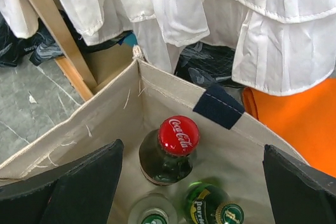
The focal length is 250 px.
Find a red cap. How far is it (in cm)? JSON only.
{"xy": [178, 136], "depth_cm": 16.1}
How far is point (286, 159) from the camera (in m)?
0.114
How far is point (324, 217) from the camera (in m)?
0.076
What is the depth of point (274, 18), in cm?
19.9
